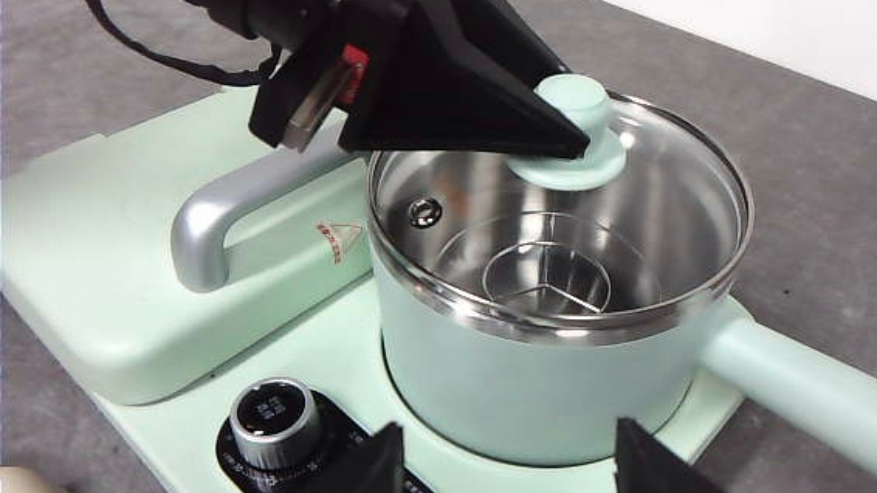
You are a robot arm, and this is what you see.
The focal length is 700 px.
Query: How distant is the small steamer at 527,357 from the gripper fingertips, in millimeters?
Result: 121 mm.
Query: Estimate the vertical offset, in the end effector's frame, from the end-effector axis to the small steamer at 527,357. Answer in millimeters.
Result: Down 42 mm.
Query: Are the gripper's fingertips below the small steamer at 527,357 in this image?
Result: Yes.
